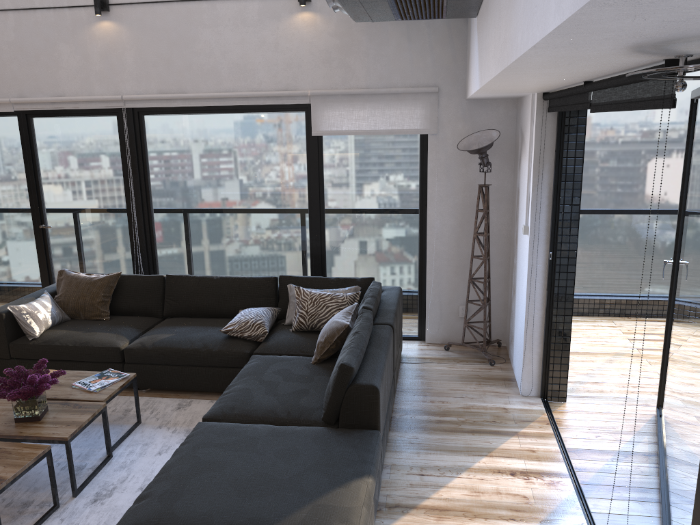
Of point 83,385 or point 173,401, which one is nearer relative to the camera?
point 83,385

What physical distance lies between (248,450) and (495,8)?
7.25ft

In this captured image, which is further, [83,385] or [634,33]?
[83,385]

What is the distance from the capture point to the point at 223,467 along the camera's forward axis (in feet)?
9.05

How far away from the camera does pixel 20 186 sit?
18.3ft

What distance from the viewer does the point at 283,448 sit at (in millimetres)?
2921

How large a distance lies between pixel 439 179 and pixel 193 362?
2415 millimetres

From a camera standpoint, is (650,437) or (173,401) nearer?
(650,437)

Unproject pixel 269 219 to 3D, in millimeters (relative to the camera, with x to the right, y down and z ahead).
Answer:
(-708, -465, 5339)

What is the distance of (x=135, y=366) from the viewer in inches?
173

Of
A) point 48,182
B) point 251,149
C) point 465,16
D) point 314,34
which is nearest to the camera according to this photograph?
point 465,16

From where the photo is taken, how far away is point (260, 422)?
327 centimetres

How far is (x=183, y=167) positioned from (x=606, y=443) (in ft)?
13.0

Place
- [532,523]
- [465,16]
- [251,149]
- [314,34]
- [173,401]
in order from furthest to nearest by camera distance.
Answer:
[251,149]
[314,34]
[173,401]
[465,16]
[532,523]

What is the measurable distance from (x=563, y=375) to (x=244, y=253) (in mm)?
2871

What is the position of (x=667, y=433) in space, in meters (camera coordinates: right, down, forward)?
(1.71, 0.87, 3.26)

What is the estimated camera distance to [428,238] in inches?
201

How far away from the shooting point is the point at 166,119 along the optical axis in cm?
526

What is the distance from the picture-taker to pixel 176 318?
4.98 metres

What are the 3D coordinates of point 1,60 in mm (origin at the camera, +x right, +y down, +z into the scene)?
(-3024, -1831, 5253)

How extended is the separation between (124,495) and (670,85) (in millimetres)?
3078

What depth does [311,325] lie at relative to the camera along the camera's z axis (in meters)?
4.46

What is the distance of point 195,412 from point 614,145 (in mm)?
39457
